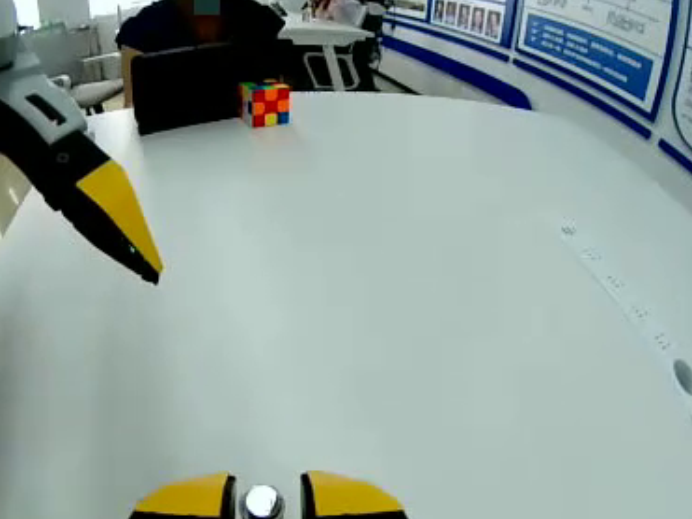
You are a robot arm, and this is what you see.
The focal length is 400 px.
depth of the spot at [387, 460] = 18.4 centimetres
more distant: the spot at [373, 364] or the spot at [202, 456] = the spot at [373, 364]
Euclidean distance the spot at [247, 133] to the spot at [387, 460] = 44.1 centimetres
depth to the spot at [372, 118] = 59.2 centimetres
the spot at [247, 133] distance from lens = 49.6 centimetres
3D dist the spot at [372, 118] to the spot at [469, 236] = 31.2 centimetres
